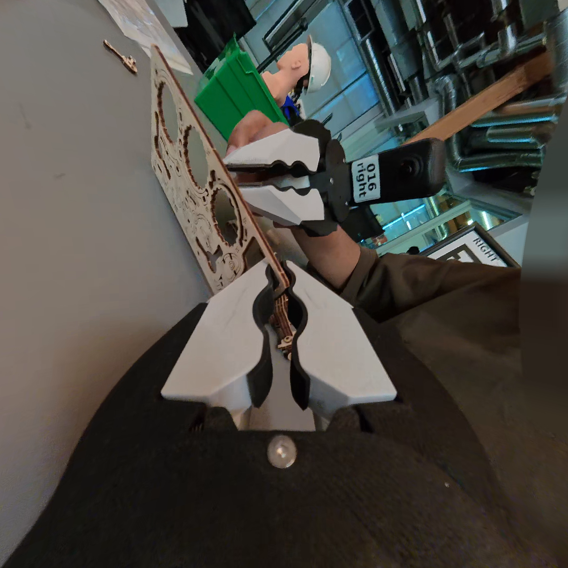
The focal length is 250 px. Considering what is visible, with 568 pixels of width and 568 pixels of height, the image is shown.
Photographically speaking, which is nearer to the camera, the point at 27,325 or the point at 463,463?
the point at 463,463

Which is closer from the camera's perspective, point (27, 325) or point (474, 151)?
point (27, 325)

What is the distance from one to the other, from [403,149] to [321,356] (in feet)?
0.681

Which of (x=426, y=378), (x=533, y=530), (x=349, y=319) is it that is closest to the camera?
(x=426, y=378)

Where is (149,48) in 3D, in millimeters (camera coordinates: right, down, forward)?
(-183, -321, 337)

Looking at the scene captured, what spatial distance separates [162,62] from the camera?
13.3 cm

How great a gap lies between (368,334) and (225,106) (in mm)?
466

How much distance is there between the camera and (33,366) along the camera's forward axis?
9.1cm

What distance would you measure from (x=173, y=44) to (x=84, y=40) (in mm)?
325

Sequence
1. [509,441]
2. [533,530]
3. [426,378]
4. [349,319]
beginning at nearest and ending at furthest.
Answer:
1. [426,378]
2. [349,319]
3. [533,530]
4. [509,441]

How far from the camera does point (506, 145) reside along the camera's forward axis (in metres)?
2.718

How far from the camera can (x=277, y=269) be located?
11.9 centimetres

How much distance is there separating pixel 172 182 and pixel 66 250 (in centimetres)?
8.8

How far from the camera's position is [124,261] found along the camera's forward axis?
14.5 centimetres

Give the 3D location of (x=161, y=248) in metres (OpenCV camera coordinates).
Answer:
(-0.086, -0.026, 0.176)

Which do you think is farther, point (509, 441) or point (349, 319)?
point (509, 441)

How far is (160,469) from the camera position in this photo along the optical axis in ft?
0.157

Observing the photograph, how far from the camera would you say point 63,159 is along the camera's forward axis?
0.470ft

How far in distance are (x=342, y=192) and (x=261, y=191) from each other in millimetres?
119

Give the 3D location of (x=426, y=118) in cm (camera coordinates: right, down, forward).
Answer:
(206.8, -240.5, 356.6)

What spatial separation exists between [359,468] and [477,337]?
0.337 metres

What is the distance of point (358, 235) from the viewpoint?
2.435 metres

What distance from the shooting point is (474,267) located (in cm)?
38.0
